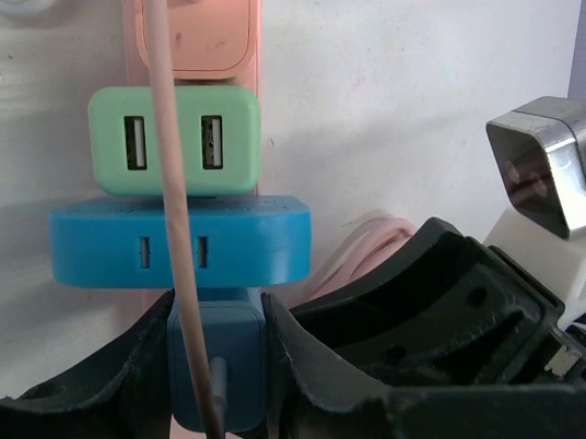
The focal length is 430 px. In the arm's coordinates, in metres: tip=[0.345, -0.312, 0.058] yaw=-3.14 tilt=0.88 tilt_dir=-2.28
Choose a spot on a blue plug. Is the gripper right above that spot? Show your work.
Blue plug: pixel (237, 389)
Going straight down, the gripper lands at: (159, 266)
Gap right in the picture ≈ -0.017 m, after correcting for the viewing angle (in raw pixels, the point is right of the landing spot)
Gap up in the picture ≈ -0.012 m
Picture right, in the arm's axes = (cos(yaw), sin(yaw)) = (cos(-3.14), sin(-3.14)) = (-1.000, -0.002)
Picture up, in the arm's axes = (-sin(yaw), cos(yaw)) = (0.002, -1.000)
Move = gap right * picture right + gap up * picture up = -0.017 * (-1.000, -0.002) + (-0.012) * (0.002, -1.000) = (0.017, 0.012) m
New position = tip + move = (0.345, -0.312) + (0.017, 0.012) = (0.362, -0.300) m
Distance to move = sqrt(0.017^2 + 0.012^2) = 0.021 m
Lined up (within 0.02 m)? 0.021 >= 0.02, so no
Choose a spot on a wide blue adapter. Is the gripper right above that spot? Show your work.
Wide blue adapter: pixel (98, 249)
Going straight down, the gripper lands at: (159, 266)
Gap right in the picture ≈ -0.045 m
Gap up in the picture ≈ 0.027 m
Picture right, in the arm's axes = (cos(yaw), sin(yaw)) = (cos(-3.14), sin(-3.14)) = (-1.000, -0.002)
Picture up, in the arm's axes = (-sin(yaw), cos(yaw)) = (0.002, -1.000)
Move = gap right * picture right + gap up * picture up = -0.045 * (-1.000, -0.002) + 0.027 * (0.002, -1.000) = (0.045, -0.027) m
New position = tip + move = (0.345, -0.312) + (0.045, -0.027) = (0.390, -0.339) m
Distance to move = sqrt(0.045^2 + (-0.027)^2) = 0.052 m
Lined up (within 0.02 m)? 0.052 >= 0.02, so no
